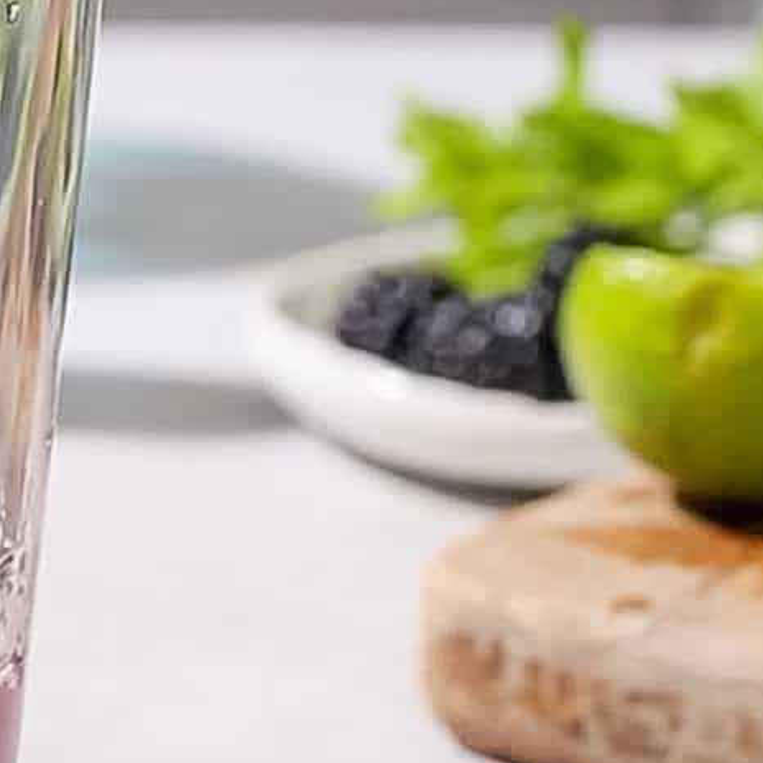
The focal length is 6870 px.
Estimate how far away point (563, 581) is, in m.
0.802
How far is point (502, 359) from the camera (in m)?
0.888
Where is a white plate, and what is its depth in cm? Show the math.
Location: (408, 400)
Edge pixels: (254, 298), (582, 480)
Span in pixels = √((582 − 254)² + (480 − 298)²) = 375 px
True span ≈ 4.9 cm
Distance = focal length × true span / span in pixels = 6870 × 4.9 / 375 = 89.8 cm
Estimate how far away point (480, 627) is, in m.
0.797
